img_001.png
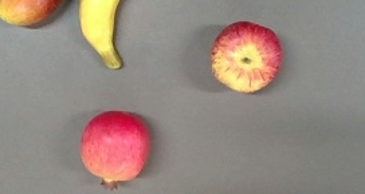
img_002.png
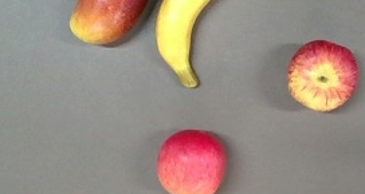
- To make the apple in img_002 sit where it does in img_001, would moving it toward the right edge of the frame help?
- no
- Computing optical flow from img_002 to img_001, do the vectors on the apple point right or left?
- left
